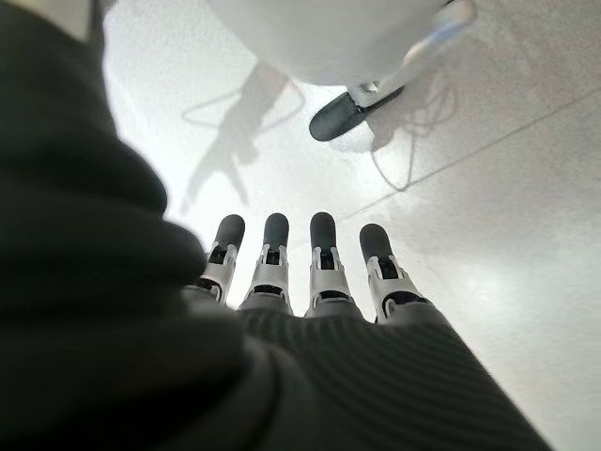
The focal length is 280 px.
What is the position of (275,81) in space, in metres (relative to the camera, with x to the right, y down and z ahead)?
(-0.005, -0.304, 0.582)

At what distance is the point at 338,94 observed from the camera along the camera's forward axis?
54.5cm

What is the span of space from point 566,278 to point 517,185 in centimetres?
19.1

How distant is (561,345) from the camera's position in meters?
0.51

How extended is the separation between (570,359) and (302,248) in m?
0.55

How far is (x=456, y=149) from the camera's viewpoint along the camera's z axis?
19.73 inches

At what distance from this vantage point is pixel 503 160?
483 mm

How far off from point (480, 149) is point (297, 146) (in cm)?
33.3

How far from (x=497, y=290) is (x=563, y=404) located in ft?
0.88

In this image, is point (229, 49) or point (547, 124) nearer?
point (547, 124)

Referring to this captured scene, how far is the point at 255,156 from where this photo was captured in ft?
2.09

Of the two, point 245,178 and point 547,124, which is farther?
point 245,178

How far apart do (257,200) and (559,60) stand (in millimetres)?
581

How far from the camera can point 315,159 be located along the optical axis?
59.0 centimetres

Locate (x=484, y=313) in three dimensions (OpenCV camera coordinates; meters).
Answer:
(0.402, 0.168, 0.545)

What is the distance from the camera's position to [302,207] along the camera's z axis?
0.63m

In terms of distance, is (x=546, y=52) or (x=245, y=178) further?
(x=245, y=178)

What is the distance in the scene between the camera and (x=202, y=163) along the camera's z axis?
0.68 metres

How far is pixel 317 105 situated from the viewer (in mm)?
563

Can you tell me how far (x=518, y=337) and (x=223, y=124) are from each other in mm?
748

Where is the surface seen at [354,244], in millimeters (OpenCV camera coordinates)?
(166, 38, 605)
